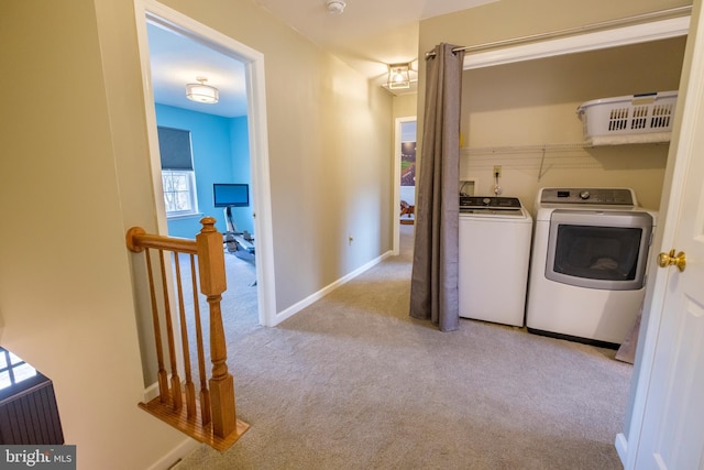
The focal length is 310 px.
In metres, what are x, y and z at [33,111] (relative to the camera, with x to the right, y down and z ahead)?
(-1.15, -0.45, 1.13)

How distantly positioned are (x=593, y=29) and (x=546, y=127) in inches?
34.7

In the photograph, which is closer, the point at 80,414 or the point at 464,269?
the point at 80,414

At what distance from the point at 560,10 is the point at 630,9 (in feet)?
1.23

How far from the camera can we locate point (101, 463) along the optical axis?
4.33ft

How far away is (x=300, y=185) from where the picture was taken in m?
2.79

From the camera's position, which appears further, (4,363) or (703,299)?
(4,363)

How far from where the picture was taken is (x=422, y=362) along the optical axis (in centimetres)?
205

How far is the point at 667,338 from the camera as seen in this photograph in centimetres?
108

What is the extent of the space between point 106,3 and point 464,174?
112 inches

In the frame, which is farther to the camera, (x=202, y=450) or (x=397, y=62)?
(x=397, y=62)

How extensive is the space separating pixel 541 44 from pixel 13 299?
10.5 ft

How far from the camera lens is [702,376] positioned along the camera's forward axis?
34.9 inches

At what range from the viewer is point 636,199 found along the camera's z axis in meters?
2.41

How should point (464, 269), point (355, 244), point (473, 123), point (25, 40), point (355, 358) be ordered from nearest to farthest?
point (25, 40), point (355, 358), point (464, 269), point (473, 123), point (355, 244)

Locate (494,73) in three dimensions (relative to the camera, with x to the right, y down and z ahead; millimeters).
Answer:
(1318, -1496, 2881)

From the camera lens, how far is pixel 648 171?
8.18 feet

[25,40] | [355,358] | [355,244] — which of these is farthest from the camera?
[355,244]

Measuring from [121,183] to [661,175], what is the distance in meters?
3.67

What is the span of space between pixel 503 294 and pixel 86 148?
268 cm

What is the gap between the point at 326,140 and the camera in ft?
10.2

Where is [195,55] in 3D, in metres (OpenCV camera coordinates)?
(-1.49, -1.70, 2.96)

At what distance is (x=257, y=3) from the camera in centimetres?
220
